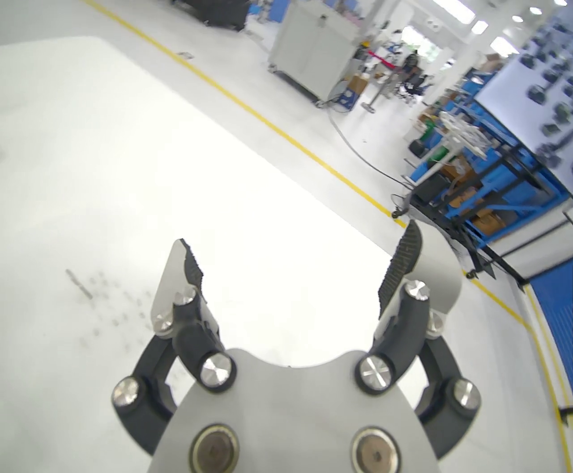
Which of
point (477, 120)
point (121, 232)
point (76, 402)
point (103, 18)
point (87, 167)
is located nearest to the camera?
point (76, 402)

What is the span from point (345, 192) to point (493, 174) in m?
1.577

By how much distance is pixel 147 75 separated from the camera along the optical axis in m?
0.466

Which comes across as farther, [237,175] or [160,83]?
[160,83]

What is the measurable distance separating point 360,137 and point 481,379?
2798mm

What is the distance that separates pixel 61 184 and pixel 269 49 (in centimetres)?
461.0

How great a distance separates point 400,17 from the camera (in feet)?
15.575

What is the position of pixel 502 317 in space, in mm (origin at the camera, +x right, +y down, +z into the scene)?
(2031, 894, 1913)

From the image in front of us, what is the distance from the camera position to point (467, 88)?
13.137ft

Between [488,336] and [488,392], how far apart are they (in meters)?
0.490

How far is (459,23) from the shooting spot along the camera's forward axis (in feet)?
14.678

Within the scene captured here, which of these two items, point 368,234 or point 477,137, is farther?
point 477,137

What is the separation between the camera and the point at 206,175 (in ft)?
1.239

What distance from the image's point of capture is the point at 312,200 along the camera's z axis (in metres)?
0.473

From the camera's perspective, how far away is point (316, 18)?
2383 mm

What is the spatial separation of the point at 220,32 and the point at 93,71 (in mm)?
3916

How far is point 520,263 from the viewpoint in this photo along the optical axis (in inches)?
94.93

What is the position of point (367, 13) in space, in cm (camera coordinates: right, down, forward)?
(83.6, -227.4, 218.3)

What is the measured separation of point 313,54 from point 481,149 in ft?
7.306

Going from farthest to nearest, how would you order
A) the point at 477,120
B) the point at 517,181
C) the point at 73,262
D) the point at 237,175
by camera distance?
the point at 477,120, the point at 517,181, the point at 237,175, the point at 73,262

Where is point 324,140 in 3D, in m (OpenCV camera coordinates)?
(0.396, -0.937, 2.406)

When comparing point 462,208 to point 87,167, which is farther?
point 462,208

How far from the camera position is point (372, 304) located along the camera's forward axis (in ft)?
1.240
